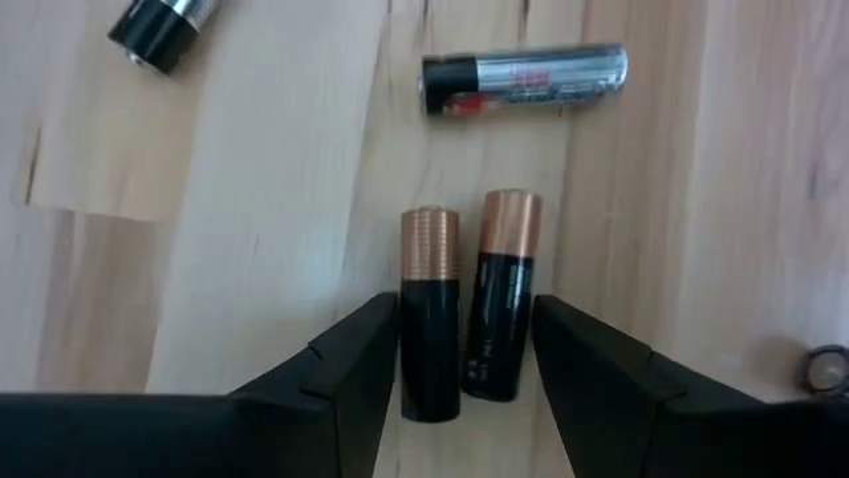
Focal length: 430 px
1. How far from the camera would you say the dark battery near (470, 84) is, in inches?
about 4 in
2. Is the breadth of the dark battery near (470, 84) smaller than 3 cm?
yep
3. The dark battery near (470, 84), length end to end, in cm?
about 5 cm
